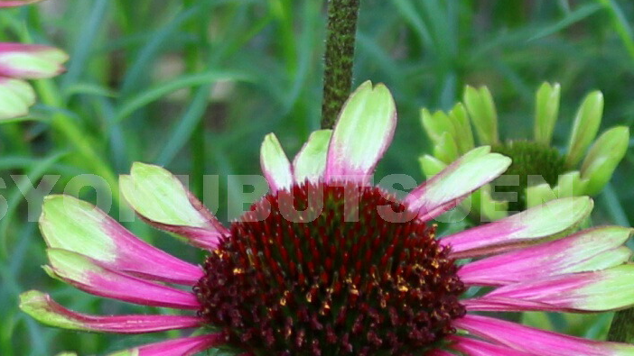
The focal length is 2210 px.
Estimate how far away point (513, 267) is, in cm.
29.3
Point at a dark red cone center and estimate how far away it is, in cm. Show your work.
Pixel: (331, 283)
Edge pixels: (201, 278), (464, 287)
Size in pixels = √((464 − 201)² + (287 − 278)²) = 263 px
Actual size ≈ 3.4 cm
Depth = focal length × actual size ÷ size in pixels = 2210 × 3.4 ÷ 263 = 28.6 cm
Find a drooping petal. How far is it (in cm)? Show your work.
Pixel: (102, 321)
Edge pixels: (20, 305), (200, 325)
Size in pixels = √((200 − 20)² + (325 − 305)²) = 181 px
Actual size ≈ 2.4 cm
Depth = focal length × actual size ÷ size in pixels = 2210 × 2.4 ÷ 181 = 29.3 cm
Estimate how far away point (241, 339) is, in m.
0.281
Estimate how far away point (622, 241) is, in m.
0.283
